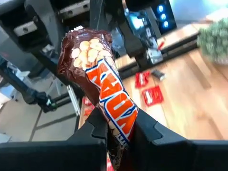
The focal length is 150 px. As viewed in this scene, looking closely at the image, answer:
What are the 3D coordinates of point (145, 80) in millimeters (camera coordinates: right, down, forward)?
(132, -23, 658)

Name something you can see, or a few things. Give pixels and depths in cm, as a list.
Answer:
- dark brown candy bar [103, 81]: 7.9 cm

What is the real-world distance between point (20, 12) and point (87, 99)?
0.60 m

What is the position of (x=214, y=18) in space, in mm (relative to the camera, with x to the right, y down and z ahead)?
(443, -295, 694)

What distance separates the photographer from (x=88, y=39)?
86mm

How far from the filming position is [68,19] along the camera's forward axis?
18.5 cm

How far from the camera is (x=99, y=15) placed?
5.28 inches

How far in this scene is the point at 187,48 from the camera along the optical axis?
643 mm

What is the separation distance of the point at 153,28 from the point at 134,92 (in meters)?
1.44

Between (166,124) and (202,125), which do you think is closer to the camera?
(202,125)

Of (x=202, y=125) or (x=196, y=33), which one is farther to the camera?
(x=196, y=33)

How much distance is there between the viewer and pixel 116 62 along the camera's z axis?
2.894 ft

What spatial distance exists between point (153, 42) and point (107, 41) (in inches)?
28.41

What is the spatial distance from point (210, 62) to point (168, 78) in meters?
0.15

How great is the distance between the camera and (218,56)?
0.47 meters

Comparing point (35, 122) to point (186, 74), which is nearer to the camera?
point (186, 74)

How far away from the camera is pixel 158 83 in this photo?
623 mm

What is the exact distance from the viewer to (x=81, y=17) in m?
0.19
